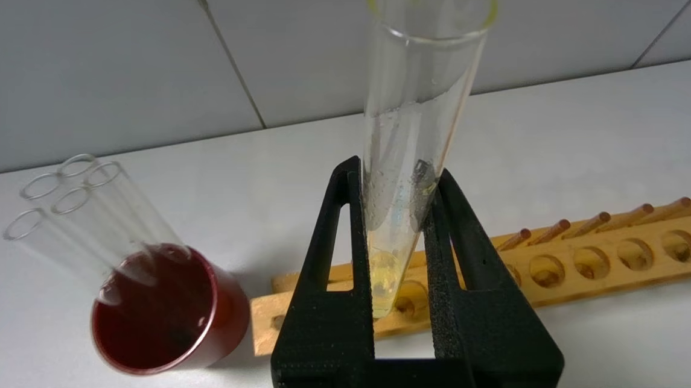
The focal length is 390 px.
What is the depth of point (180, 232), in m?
0.369
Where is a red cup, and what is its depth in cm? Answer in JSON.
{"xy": [173, 328], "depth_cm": 29.6}
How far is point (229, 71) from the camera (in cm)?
32.7
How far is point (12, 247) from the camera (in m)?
0.375
